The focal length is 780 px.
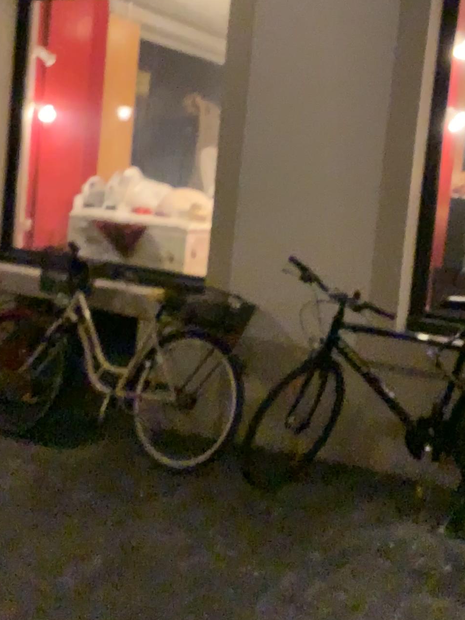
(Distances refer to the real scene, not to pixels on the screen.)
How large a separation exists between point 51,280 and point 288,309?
1.52 m

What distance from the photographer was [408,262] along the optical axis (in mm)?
3777

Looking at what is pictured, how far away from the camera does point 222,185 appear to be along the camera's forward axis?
170 inches

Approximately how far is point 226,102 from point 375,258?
1.21 metres

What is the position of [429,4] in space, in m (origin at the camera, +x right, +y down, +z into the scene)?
(0.96, -1.48, 3.63)

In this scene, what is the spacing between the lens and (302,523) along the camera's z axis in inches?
137

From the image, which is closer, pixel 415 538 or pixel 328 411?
pixel 415 538

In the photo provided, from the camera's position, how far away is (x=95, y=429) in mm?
4793

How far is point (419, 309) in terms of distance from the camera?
3.74 m

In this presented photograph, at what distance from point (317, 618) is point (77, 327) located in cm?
246

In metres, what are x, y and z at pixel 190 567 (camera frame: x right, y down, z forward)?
(-0.16, 0.98, 3.08)

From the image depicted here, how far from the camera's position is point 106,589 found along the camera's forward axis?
2921 millimetres

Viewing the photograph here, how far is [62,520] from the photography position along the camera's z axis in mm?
3521

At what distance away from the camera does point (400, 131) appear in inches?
149

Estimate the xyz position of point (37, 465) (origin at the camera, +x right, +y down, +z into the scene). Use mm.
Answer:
(-1006, 799, 4179)

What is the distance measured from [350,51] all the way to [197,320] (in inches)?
63.8

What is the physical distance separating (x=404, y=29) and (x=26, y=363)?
283 cm

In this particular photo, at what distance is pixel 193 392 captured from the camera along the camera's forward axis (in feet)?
14.8

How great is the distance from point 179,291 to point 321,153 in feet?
3.77
